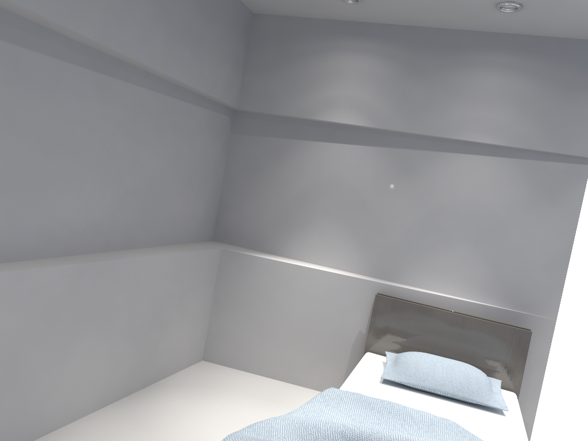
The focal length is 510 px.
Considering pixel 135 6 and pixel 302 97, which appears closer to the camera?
pixel 135 6

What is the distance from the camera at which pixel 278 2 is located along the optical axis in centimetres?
365

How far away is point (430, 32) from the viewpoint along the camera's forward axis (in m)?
3.61

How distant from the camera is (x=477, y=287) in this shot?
359cm

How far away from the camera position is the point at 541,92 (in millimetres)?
3405

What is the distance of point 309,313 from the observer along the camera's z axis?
3801 mm

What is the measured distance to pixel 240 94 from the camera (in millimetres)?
4047

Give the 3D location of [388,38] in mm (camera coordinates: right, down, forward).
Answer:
(685, -1323, 3695)

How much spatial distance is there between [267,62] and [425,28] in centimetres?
121

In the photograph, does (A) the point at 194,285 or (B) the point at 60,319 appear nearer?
(B) the point at 60,319

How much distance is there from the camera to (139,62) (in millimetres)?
2810

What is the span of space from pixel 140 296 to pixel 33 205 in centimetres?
91

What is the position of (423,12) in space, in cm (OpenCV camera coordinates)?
(85, -137, 335)

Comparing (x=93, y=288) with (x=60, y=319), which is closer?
(x=60, y=319)

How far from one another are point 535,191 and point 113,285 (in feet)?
9.13

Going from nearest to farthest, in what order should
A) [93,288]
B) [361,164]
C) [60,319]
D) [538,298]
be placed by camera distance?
[60,319] → [93,288] → [538,298] → [361,164]

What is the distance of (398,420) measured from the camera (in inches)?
96.1

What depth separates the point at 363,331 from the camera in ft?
12.2

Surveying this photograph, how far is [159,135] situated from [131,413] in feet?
5.62

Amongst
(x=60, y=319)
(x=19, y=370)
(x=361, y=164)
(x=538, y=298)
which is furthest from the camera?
(x=361, y=164)

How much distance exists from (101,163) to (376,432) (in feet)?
6.53

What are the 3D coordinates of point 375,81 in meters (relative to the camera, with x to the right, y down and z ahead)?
(0.60, -1.02, 3.73)

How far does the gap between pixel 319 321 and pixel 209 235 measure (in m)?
1.16
